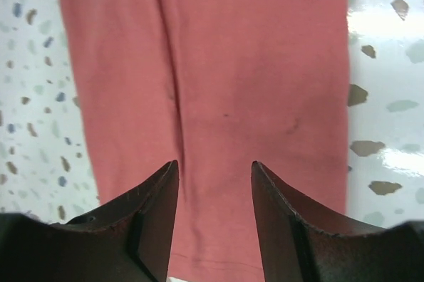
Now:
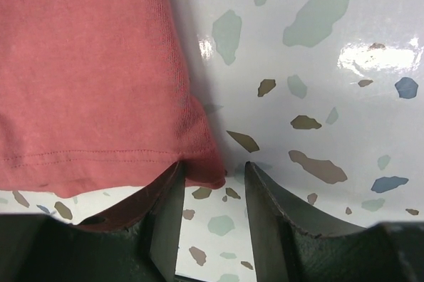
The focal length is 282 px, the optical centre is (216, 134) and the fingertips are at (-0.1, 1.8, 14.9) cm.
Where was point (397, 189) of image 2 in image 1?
out of view
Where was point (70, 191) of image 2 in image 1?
out of view
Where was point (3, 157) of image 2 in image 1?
[191, 259]
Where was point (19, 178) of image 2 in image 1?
[196, 275]
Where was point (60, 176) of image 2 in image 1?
[223, 279]
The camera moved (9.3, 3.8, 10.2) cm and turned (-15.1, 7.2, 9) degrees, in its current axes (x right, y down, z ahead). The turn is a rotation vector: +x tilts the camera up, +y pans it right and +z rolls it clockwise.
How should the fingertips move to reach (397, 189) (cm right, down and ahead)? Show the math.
Match in image 1: out of view, so can't triangulate
Estimated depth ≈ 13.5 cm
Right of the camera ≈ 8.8 cm
Down from the camera ≈ 2.7 cm
Offset = (right, down, depth) − fingertips = (8.8, 2.7, 13.5) − (-0.1, 1.8, 14.9) = (8.9, 0.9, -1.4) cm
If I closed now, would that point be between the fingertips? no
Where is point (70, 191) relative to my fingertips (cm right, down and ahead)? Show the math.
Match in image 1: out of view, so can't triangulate
Estimated depth ≈ 18.5 cm
Right of the camera = (x − centre x) × depth / focal length = (70 − 216) × 18.5 / 282 = -9.6 cm
Down from the camera = (y − centre y) × depth / focal length = (191 − 134) × 18.5 / 282 = 3.7 cm
Offset = (right, down, depth) − fingertips = (-9.6, 3.7, 18.5) − (-0.1, 1.8, 14.9) = (-9.5, 1.9, 3.6) cm
If I closed now, would that point be between the fingertips? no
